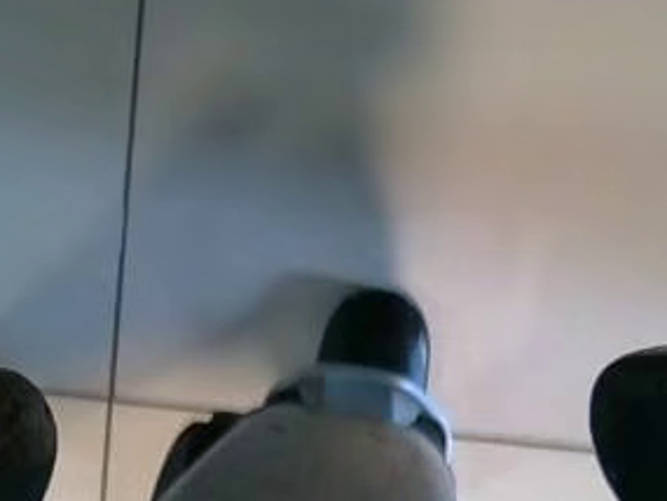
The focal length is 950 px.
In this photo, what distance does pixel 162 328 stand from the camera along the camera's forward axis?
608mm

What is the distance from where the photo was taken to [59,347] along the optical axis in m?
0.611

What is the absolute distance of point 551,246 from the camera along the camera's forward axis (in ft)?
1.944

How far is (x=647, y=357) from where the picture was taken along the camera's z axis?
0.343ft

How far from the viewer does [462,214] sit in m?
0.593

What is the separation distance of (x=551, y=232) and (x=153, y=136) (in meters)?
0.256

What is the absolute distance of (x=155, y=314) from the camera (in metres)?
0.607

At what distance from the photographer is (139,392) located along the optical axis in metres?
0.613

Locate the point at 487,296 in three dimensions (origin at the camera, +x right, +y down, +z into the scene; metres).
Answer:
(0.095, 0.030, 0.599)

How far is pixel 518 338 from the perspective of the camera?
600 millimetres

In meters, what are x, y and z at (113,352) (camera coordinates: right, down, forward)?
(-0.147, 0.068, 0.610)

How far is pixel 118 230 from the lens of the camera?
0.602m

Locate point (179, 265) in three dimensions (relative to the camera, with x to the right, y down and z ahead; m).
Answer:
(-0.101, 0.011, 0.604)
